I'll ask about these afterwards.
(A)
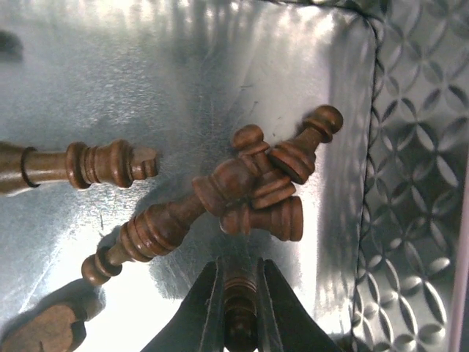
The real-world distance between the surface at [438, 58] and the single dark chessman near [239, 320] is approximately 9.0 cm.
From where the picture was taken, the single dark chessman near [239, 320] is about 7.9 cm away.
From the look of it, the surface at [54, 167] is 8.9 cm from the camera.
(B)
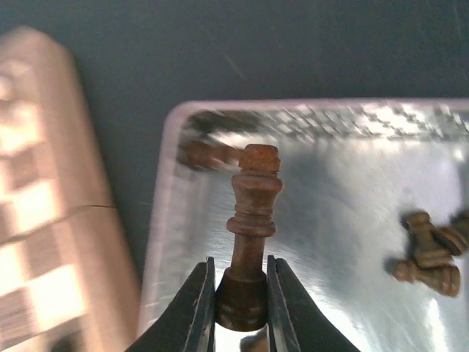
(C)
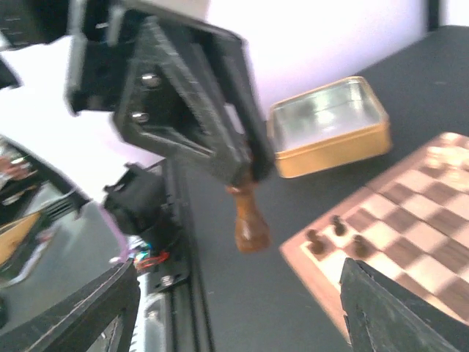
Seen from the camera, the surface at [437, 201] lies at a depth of 32.3 cm.
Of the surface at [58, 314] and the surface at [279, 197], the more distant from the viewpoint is the surface at [279, 197].
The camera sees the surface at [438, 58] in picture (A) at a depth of 7.6 cm.
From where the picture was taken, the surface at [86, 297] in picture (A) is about 10.6 cm away.
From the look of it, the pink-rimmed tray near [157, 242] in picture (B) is 13.5 cm from the camera.
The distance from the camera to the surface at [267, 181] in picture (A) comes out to 9.2 cm.
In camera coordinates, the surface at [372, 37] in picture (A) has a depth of 10.5 cm.
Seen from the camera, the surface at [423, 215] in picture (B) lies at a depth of 14.6 cm.
